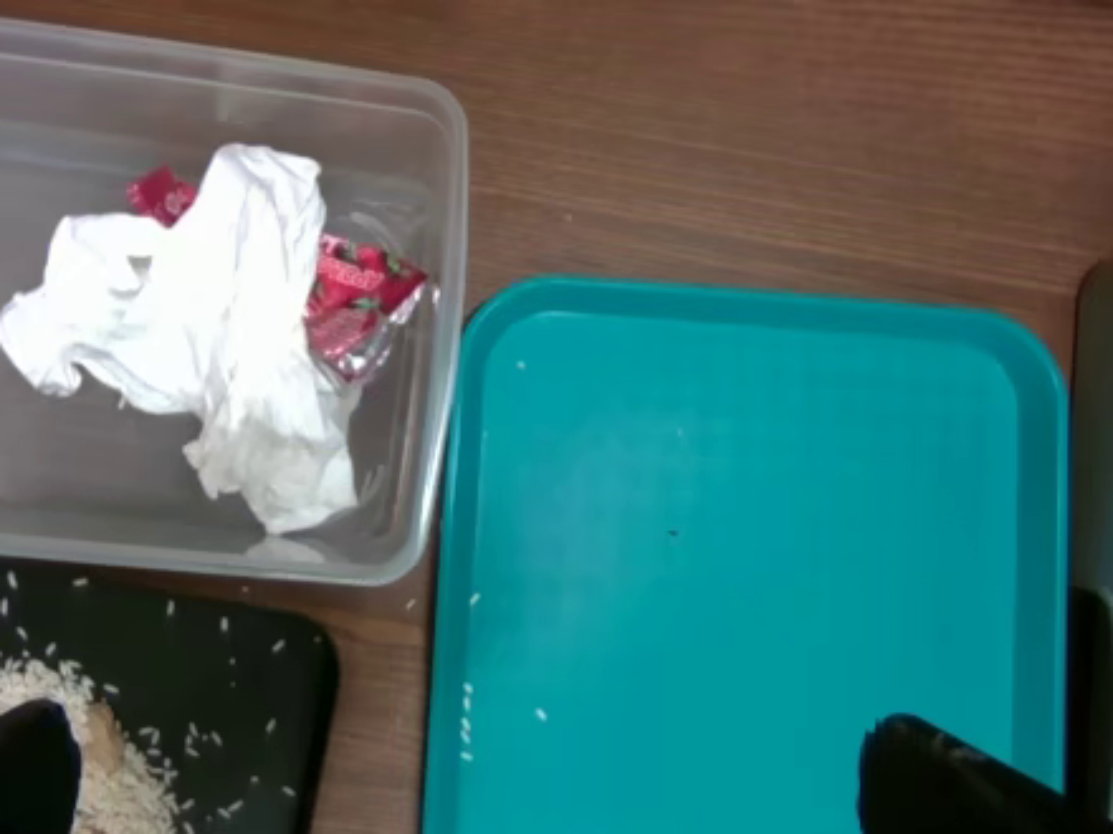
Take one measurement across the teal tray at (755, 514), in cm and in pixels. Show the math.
Actual size ≈ 30.4 cm
Opposite edges: (439, 592), (1064, 611)
Size in pixels = √((1064 - 439)² + (611 - 592)²) = 625 px
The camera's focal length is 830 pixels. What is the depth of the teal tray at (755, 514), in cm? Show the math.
Distance from the camera = focal length × actual size / size in pixels = 830 × 30.4 / 625 = 40.4 cm
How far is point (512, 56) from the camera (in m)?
0.41
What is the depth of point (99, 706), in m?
0.37
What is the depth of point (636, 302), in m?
0.40
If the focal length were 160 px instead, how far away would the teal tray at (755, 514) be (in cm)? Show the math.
Distance from the camera = focal length × actual size / size in pixels = 160 × 30.4 / 625 = 7.8 cm
